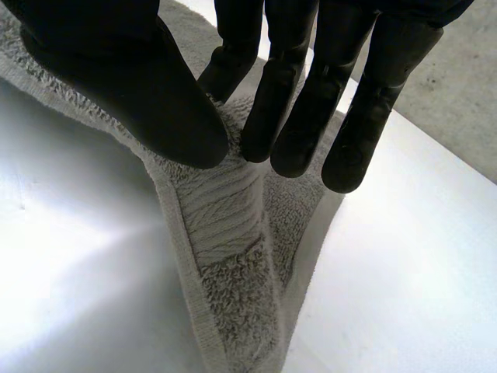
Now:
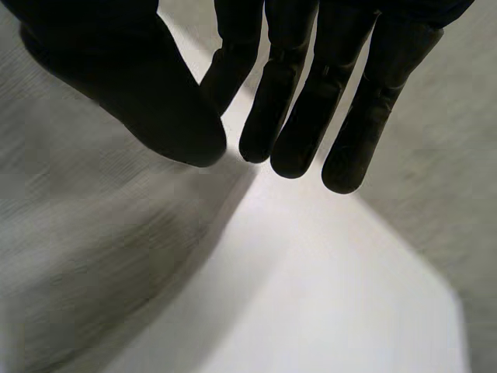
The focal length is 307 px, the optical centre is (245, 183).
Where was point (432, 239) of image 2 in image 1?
out of view
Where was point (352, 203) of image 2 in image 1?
[468, 182]
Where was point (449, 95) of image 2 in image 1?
out of view
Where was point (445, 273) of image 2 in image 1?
out of view
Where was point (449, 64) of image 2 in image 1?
out of view
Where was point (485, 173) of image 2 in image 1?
out of view
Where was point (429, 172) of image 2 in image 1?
out of view
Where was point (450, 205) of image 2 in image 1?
out of view
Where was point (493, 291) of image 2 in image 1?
out of view
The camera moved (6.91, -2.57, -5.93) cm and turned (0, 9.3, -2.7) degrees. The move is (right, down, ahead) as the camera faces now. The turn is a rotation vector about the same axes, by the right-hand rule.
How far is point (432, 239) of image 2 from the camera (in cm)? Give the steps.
In image 1: out of view, so can't triangulate
Depth by eye ~ 62.1 cm
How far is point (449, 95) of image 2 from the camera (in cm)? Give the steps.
In image 1: out of view, so can't triangulate
Depth by eye ~ 54.1 cm
